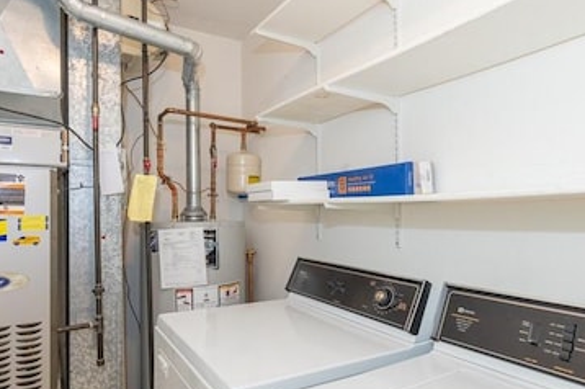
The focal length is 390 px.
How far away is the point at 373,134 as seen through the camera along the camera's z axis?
183cm

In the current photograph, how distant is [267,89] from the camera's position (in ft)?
8.64

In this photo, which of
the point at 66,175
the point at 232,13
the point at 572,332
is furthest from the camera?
the point at 232,13

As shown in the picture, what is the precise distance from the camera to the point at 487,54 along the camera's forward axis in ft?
4.17

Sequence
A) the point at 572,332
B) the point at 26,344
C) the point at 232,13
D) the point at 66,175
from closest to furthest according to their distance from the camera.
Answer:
the point at 572,332, the point at 26,344, the point at 66,175, the point at 232,13

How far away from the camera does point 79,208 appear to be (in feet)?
6.12

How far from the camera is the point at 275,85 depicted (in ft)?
8.40

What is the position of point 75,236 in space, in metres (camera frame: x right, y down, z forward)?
(-1.04, 0.21, 1.84)

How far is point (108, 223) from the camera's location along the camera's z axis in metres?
1.93

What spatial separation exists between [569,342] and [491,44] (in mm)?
851

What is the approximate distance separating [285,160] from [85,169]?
1139mm

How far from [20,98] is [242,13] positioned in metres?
1.40

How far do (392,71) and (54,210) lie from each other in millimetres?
1477

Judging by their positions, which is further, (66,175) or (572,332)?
(66,175)

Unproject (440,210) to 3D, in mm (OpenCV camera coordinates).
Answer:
(567, 66, 1514)

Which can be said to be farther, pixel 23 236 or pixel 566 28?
pixel 23 236

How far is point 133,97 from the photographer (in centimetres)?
246

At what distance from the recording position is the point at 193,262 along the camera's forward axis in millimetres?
2063

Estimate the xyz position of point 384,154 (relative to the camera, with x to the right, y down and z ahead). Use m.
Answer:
(0.41, -0.17, 1.77)

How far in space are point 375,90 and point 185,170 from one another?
144 cm

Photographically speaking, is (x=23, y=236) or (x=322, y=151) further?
(x=322, y=151)

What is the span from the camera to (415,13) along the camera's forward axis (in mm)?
1633

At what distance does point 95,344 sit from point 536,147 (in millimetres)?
2002
